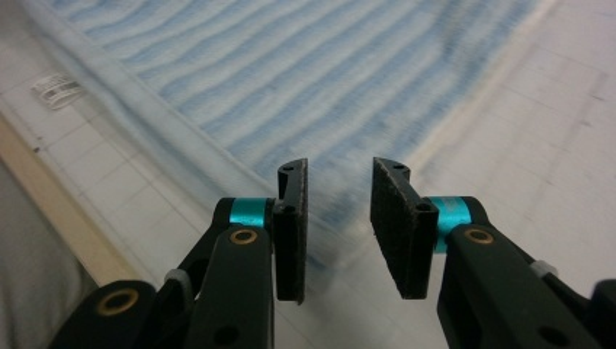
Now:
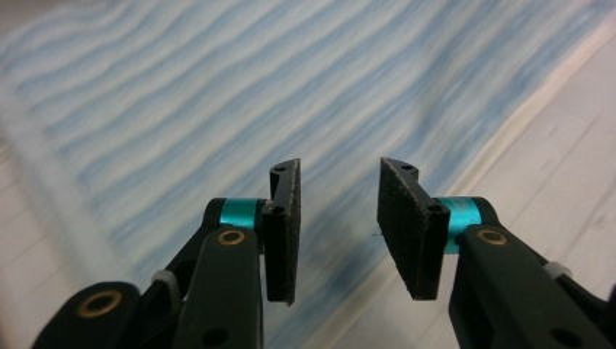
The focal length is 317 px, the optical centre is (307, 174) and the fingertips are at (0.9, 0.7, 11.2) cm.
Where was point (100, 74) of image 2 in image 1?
[159, 25]
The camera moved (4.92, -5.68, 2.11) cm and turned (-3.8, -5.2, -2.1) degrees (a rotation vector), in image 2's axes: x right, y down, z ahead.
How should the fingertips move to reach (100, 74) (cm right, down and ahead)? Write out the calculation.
Match in image 1: (159, 25)
Lens distortion: small
Corrected for the turn = (159, 25) rotated by (3.8, 5.2, 2.1) degrees = (194, 0)
Parallax in x = 194 − 100 = 94 px
Pixels from centre = 194 − 307 = -113 px
Depth = (focal length × move right − pixels from centre × move ahead) / parallax = (317 × 4.92 − (-113) × 2.11) / 94 = (1559.64 − (-238.43)) / 94 = 1798.07 / 94 = 19.1 cm
Right of the camera = (x − centre x) × depth / focal length = (100 − 307) × 19.1 / 317 = -12.5 cm
Down from the camera = (y − centre y) × depth / focal length = (74 − 174) × 19.1 / 317 = -6.0 cm
Offset = (right, down, depth) − fingertips = (-12.5, -6.0, 19.1) − (0.9, 0.7, 11.2) = (-13.4, -6.7, 7.9) cm
Would the fingertips close on that exact spot? no
